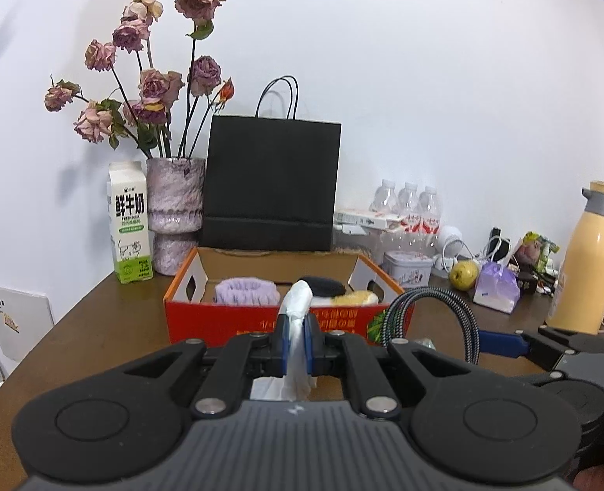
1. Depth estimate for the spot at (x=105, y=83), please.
52.1 centimeters
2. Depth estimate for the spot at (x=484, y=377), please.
6.2 centimeters
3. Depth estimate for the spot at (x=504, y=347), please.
17.2 centimeters
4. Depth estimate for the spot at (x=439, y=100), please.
64.7 centimeters
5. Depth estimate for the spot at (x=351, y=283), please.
58.8 centimeters
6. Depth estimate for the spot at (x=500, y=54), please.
62.0 centimeters
